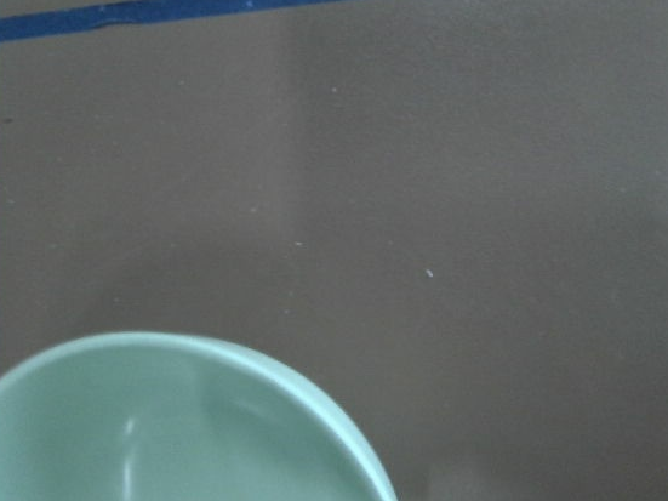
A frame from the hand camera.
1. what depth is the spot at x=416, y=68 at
19.5 centimetres
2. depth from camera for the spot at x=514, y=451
17.9 centimetres
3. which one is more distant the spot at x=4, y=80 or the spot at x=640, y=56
the spot at x=4, y=80
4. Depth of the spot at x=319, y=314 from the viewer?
19.6 centimetres
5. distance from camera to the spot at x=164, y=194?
21.2 centimetres
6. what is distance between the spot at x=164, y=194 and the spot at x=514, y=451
15.3 centimetres
